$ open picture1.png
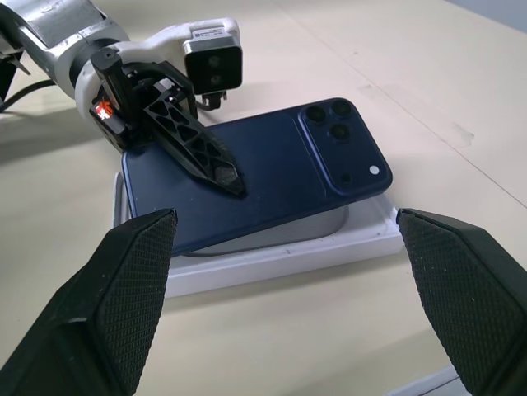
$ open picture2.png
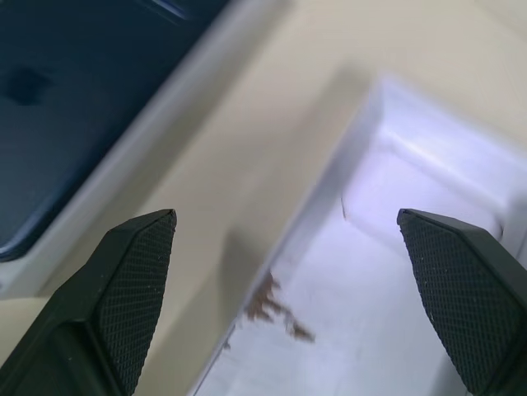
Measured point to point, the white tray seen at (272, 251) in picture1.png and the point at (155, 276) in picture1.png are 13 cm apart.
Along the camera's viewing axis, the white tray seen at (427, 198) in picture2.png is 15 cm out.
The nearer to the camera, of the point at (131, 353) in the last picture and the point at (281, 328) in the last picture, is the point at (131, 353) in the last picture.
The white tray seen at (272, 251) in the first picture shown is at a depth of 21 cm.
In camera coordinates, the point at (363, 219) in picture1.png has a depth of 23 cm.
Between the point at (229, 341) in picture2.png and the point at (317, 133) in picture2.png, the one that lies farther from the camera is the point at (317, 133) in picture2.png.
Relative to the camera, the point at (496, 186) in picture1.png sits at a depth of 28 cm.
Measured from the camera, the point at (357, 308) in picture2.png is 14 cm away.
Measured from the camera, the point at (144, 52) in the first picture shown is 21 cm away.
